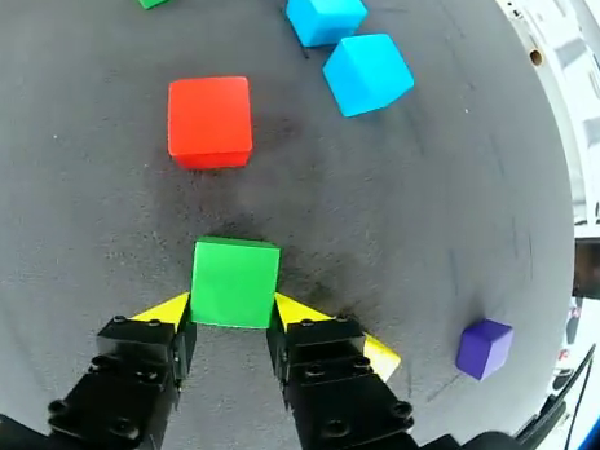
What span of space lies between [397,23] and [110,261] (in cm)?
21.7

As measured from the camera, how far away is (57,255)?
0.312 feet

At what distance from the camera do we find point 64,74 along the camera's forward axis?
0.298 feet

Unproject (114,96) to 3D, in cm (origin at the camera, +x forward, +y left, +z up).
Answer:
(10.0, 8.9, 6.3)

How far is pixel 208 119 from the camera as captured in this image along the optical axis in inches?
3.29

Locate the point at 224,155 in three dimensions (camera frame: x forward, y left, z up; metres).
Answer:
(0.090, 0.026, 0.024)

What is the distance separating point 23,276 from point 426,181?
22.6 cm

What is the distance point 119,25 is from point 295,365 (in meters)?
0.18

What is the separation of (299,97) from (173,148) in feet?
0.22

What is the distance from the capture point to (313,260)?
0.404 ft

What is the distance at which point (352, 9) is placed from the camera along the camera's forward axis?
0.329ft

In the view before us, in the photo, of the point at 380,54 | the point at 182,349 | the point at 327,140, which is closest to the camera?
the point at 182,349

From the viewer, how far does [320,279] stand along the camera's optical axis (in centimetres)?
12.4

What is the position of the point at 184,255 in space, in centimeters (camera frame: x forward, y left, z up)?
(11.0, 4.9, -1.4)

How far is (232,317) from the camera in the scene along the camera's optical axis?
85mm

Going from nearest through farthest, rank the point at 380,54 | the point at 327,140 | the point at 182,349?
the point at 182,349 → the point at 380,54 → the point at 327,140

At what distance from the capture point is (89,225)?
100mm

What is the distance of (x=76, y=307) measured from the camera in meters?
0.10

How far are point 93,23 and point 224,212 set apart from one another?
0.14 m

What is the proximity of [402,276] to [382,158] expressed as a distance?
2.37 inches

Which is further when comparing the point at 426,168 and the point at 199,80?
the point at 426,168

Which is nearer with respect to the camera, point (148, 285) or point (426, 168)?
point (148, 285)

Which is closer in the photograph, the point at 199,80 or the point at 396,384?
the point at 199,80
